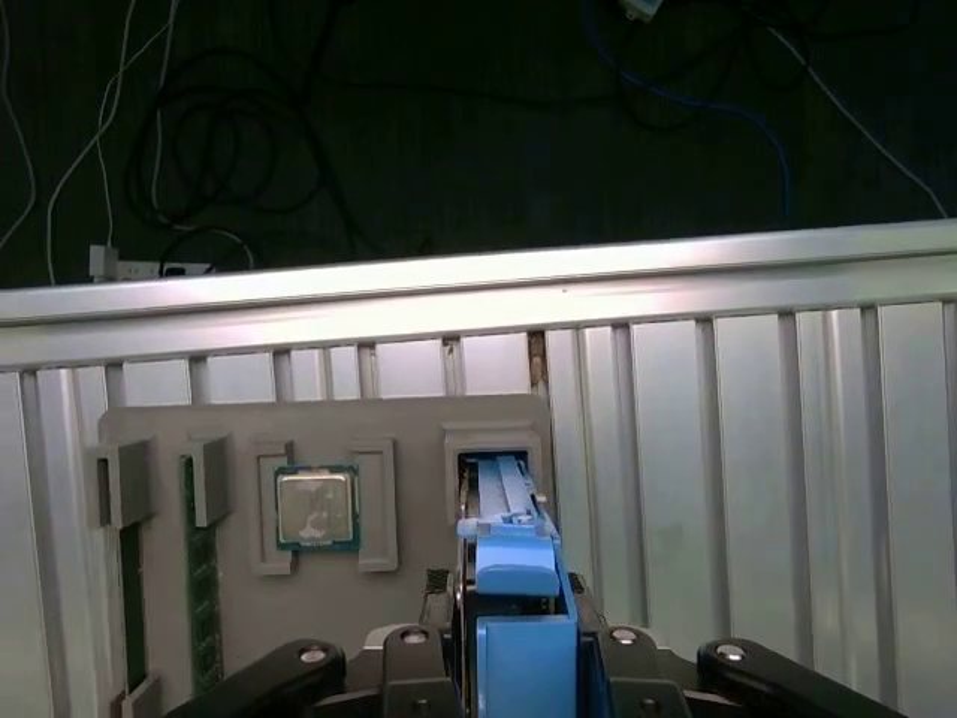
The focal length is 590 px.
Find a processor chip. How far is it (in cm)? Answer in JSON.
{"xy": [317, 509], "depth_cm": 25.5}
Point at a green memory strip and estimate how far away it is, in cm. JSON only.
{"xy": [201, 539], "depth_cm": 25.5}
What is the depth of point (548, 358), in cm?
27.7
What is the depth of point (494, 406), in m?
0.268
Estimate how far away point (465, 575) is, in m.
0.139
